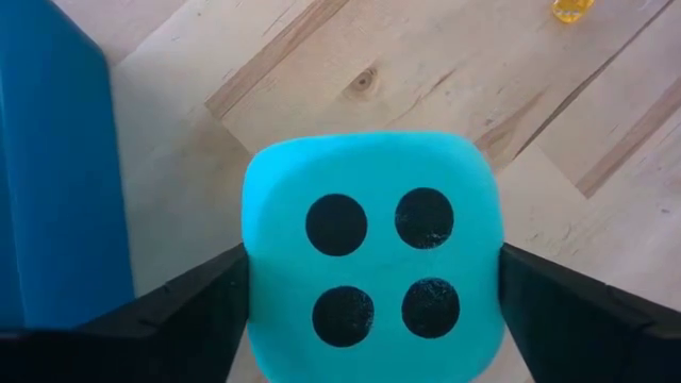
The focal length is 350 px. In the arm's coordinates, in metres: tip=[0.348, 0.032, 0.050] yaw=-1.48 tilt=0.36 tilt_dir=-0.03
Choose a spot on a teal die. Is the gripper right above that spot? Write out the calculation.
Teal die: pixel (371, 255)
Where the gripper would land: (375, 254)
Error right in the image ≈ -0.003 m
Error up in the image ≈ 0.001 m
Image right, in the arm's axes = (cos(yaw), sin(yaw)) = (cos(-1.48), sin(-1.48)) = (0.091, -0.996)
Image up, in the arm's axes = (-sin(yaw), cos(yaw)) = (0.996, 0.091)
Move = error right × image right + error up × image up = -0.003 × (0.091, -0.996) + 0.001 × (0.996, 0.091) = (0.001, 0.003) m
Goal = tip + move = (0.348, 0.032) + (0.001, 0.003) = (0.349, 0.035) m
Length of the move = √(0.001² + 0.003²) = 0.003 m
Lined up (within 0.02 m)? 0.003 < 0.02, so yes
